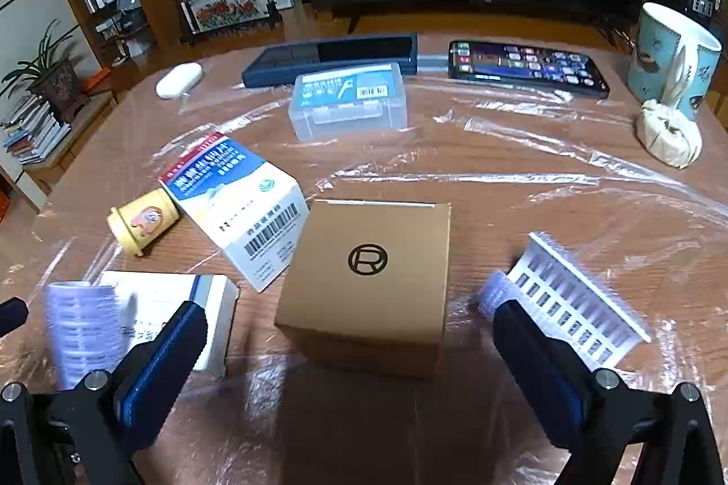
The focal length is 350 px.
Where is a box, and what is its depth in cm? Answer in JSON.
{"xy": [370, 282], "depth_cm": 12.0}
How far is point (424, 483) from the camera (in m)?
0.106
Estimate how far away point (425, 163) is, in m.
0.211
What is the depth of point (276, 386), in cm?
14.2
